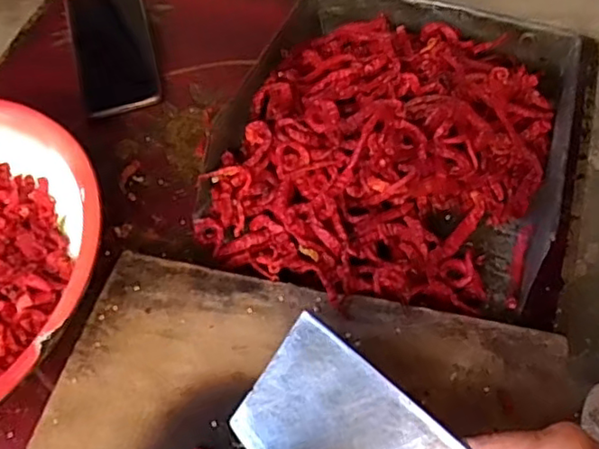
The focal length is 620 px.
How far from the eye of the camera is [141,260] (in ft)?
1.625

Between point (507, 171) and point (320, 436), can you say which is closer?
point (320, 436)

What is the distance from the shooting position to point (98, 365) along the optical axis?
45.7cm

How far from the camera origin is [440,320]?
44.0 cm

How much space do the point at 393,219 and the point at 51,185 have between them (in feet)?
0.958

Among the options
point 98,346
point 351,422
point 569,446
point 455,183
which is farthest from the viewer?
point 455,183

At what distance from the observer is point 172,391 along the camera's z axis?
44.0 centimetres

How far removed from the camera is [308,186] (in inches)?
20.49

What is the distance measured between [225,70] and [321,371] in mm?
360

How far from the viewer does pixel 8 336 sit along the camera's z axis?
0.482 meters

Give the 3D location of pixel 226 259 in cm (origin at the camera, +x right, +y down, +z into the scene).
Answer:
(-5.7, 2.8, 51.1)

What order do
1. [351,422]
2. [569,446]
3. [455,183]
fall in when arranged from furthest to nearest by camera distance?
1. [455,183]
2. [351,422]
3. [569,446]

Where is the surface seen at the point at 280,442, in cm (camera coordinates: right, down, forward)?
(-1.1, 13.8, 39.9)

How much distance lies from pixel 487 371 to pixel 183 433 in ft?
0.686

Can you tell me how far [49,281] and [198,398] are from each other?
0.160 meters

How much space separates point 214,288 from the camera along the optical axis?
1.556 ft

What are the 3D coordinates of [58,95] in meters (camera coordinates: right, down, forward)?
(-0.232, -0.126, 0.632)

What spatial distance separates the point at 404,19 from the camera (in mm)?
582

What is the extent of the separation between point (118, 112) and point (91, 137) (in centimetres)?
3.5

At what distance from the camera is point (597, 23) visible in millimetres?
1169

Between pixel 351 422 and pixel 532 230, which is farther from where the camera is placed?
pixel 532 230

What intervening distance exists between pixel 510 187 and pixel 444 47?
137 mm
